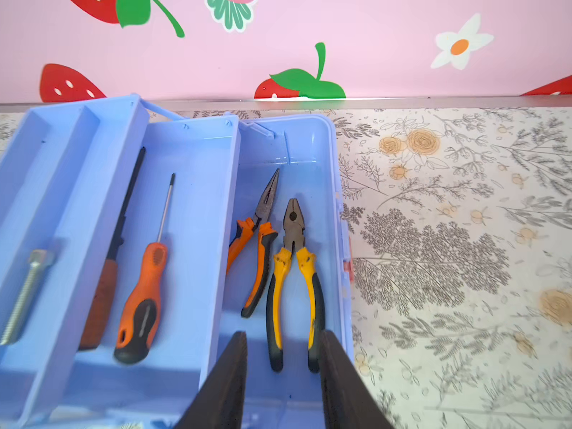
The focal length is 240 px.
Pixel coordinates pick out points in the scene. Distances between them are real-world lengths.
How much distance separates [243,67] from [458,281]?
1.248 ft

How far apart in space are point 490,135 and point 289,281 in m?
0.307

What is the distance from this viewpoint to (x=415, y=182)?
0.968ft

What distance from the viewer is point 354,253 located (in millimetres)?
273

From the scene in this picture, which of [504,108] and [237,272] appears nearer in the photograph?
[237,272]

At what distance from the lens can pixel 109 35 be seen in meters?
0.338

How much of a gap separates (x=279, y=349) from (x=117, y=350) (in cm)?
13.4

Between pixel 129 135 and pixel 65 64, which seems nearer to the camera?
pixel 129 135

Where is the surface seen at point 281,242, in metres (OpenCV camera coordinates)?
(-0.005, 0.031, 0.287)

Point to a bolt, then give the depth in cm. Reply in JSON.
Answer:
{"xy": [27, 293], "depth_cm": 17.5}

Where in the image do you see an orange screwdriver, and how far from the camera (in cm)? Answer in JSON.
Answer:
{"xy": [144, 293], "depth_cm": 18.5}

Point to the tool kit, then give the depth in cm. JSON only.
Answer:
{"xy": [200, 178], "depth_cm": 24.3}

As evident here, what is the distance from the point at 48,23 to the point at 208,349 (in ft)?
1.573

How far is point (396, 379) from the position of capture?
0.734 feet

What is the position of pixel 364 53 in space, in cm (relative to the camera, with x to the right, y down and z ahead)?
(10.6, -20.3, 32.0)

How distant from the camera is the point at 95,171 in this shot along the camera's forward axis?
0.216 meters

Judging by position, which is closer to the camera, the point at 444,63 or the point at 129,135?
the point at 129,135

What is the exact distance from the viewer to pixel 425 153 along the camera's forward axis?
0.309 metres

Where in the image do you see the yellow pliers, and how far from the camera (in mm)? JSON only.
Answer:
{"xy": [307, 269], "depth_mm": 253}

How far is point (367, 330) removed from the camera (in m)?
0.242

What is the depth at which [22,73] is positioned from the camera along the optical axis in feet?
1.362
